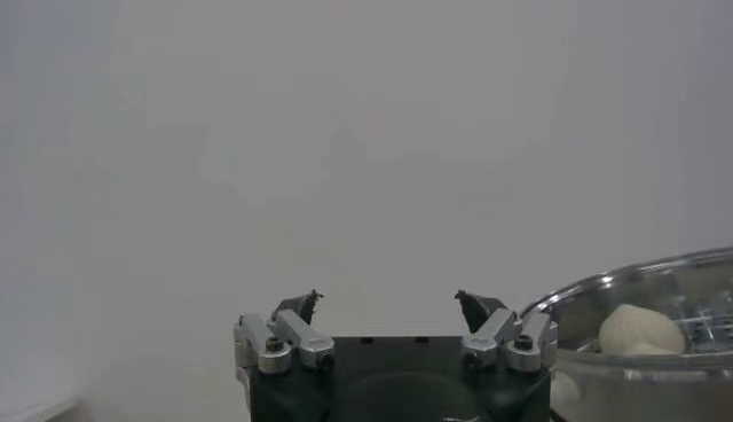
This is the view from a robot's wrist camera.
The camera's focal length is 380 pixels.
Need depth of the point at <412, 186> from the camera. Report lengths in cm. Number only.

61.1

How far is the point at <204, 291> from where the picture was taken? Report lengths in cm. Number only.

60.3

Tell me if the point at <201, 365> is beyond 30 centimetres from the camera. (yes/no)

yes

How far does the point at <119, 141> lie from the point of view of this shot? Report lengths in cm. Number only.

60.5

